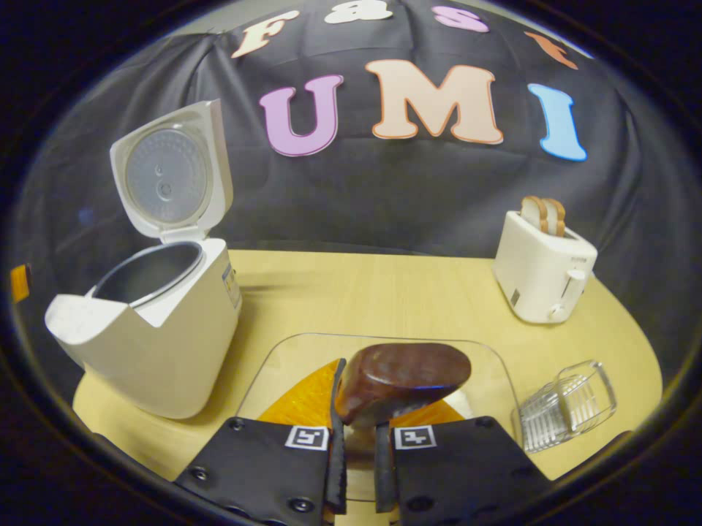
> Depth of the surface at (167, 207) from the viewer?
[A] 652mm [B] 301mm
B
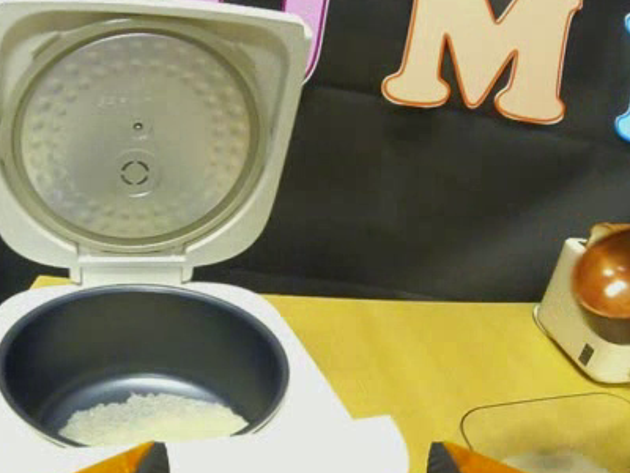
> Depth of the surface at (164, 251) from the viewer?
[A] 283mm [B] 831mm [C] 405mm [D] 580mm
C
